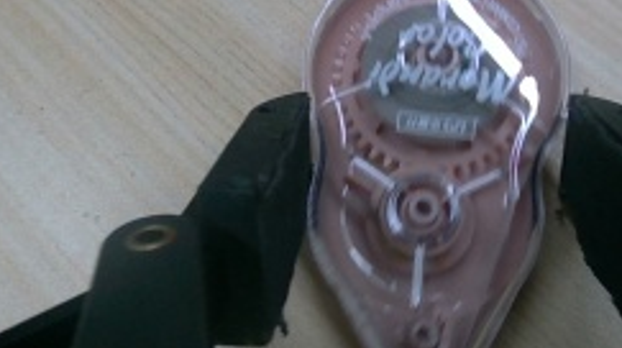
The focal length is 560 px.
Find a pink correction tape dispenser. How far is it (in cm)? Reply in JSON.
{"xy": [433, 80], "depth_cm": 9.1}
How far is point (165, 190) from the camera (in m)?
0.110
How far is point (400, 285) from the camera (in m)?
0.082
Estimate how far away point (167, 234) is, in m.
0.064
